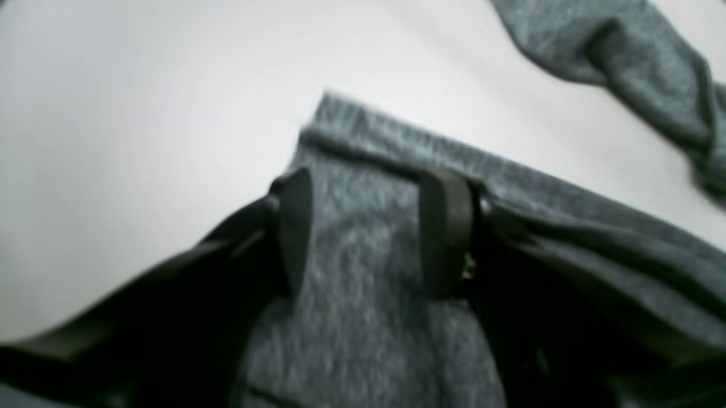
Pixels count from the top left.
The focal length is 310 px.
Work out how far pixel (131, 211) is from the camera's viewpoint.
146 millimeters
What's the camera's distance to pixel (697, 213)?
157 millimeters
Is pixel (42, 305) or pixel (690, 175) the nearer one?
pixel (42, 305)
